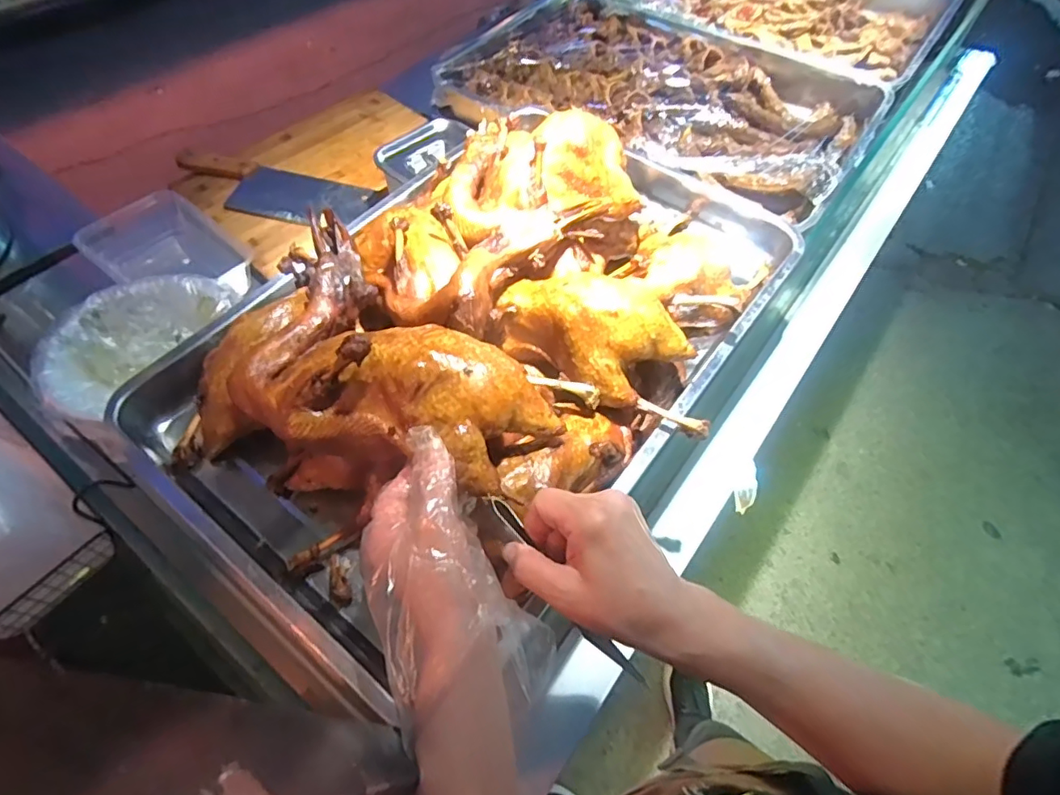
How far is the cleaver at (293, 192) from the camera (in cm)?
78.7
